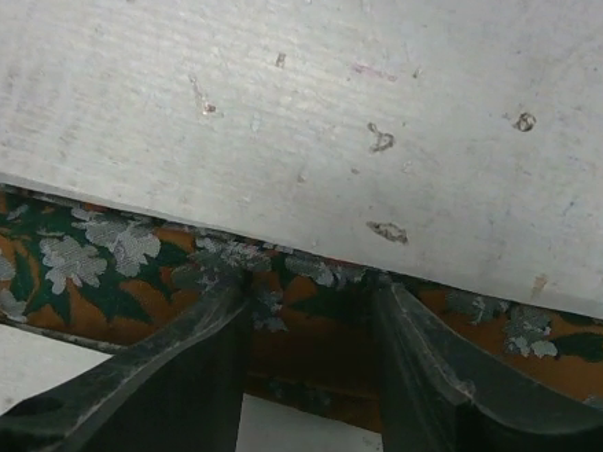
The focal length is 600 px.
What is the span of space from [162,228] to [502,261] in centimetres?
8.9

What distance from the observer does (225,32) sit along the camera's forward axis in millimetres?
151

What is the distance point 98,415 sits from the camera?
6.9 cm

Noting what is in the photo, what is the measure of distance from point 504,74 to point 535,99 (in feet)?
0.033

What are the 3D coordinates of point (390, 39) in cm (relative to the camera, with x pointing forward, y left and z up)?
(15.0, -2.3, 4.7)

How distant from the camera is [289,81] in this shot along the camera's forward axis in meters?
0.152

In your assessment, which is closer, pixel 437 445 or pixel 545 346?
pixel 437 445

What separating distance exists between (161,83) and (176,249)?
4.3cm

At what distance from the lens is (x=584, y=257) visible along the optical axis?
0.154 m

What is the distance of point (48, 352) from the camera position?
0.159 m

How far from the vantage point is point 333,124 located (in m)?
0.153

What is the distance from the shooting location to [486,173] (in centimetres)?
15.3

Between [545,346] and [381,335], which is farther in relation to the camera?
[545,346]

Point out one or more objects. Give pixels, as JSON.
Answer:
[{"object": "tie", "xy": [17, 252]}]

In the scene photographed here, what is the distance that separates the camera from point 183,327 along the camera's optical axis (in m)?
0.110

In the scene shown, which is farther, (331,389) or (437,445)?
(331,389)

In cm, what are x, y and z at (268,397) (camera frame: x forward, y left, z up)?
(16.0, 0.9, -4.6)

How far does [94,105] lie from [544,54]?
0.116m
